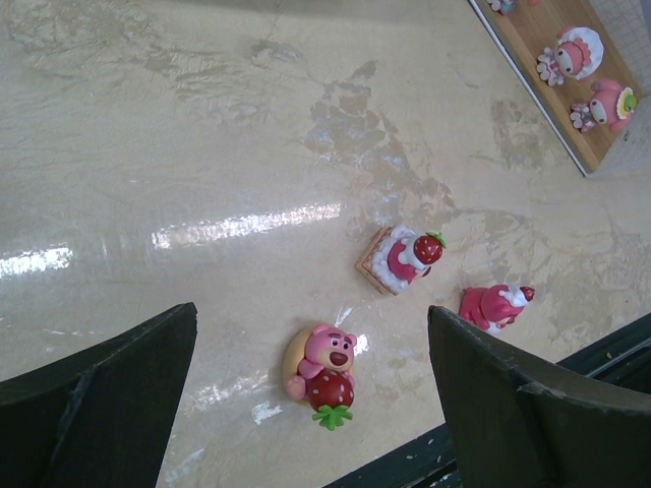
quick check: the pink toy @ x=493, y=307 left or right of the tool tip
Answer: Right, judging by the image.
